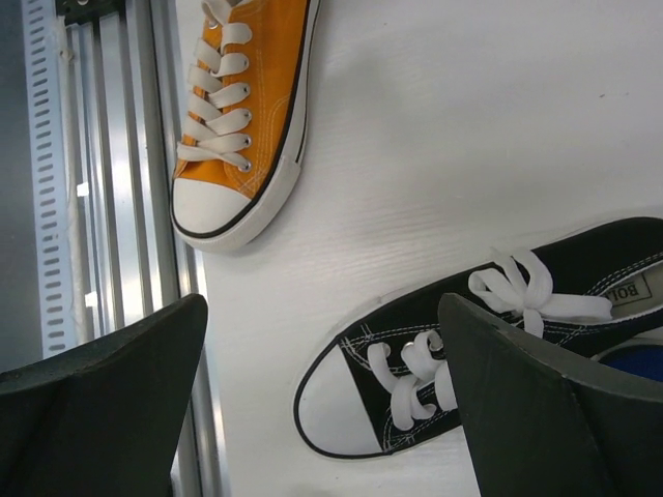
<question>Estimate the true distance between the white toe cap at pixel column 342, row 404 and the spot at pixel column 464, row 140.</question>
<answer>19.1 centimetres</answer>
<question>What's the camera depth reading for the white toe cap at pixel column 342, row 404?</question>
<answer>24.2 centimetres</answer>
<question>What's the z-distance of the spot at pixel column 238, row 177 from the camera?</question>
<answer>27.5 centimetres</answer>
